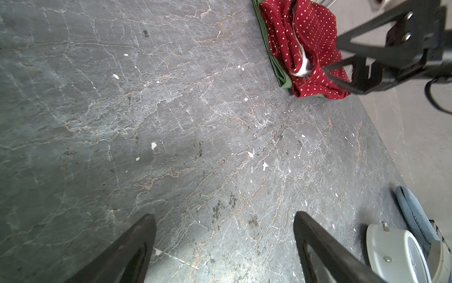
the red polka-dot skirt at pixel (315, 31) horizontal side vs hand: Right
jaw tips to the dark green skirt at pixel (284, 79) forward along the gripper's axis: 22.2 cm
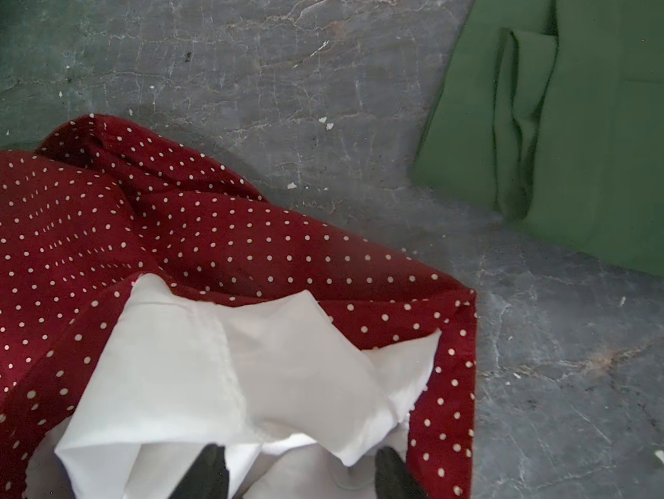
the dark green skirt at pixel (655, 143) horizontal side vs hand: Right
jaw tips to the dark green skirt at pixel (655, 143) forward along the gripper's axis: 15.4 cm
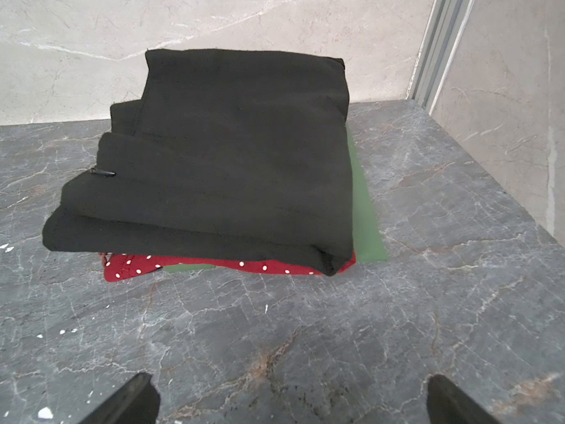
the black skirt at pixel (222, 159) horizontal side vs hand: Left
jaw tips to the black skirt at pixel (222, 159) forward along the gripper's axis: 13.7 cm
